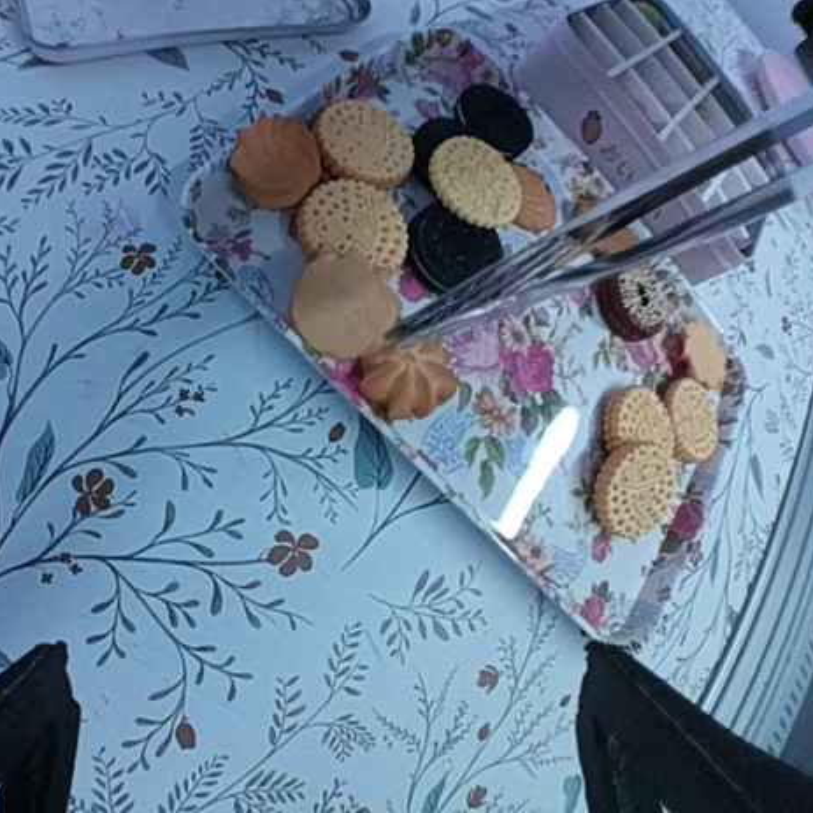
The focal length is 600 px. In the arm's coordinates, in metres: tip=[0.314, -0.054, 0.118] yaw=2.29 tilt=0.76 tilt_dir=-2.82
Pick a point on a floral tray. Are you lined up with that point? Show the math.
Floral tray: pixel (511, 452)
Spot straight below the gripper: (216, 604)
Offset right in the picture ≈ 0.128 m
Offset up in the picture ≈ 0.059 m
Picture right, in the arm's axes = (cos(yaw), sin(yaw)) = (cos(2.29), sin(2.29)) = (-0.659, 0.752)
Picture up, in the arm's axes = (-sin(yaw), cos(yaw)) = (-0.752, -0.659)
Move = offset right × picture right + offset up × picture up = 0.128 × (-0.659, 0.752) + 0.059 × (-0.752, -0.659) = (-0.129, 0.057) m
Goal = tip + move = (0.314, -0.054) + (-0.129, 0.057) = (0.185, 0.003) m
Length of the move = √((-0.129)² + 0.057²) = 0.141 m
Lined up (within 0.02 m)? 0.141 ≥ 0.02, so no
